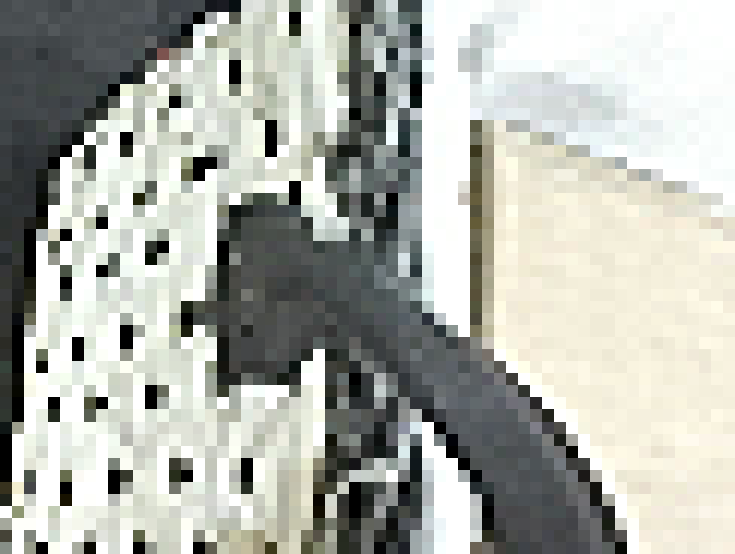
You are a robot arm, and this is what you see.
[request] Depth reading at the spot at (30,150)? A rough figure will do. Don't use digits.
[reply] Thirty inches
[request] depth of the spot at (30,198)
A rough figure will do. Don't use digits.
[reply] Thirty inches
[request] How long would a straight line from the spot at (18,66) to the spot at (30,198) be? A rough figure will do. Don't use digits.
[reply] Four inches
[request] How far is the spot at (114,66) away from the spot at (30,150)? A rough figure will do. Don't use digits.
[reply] Four inches
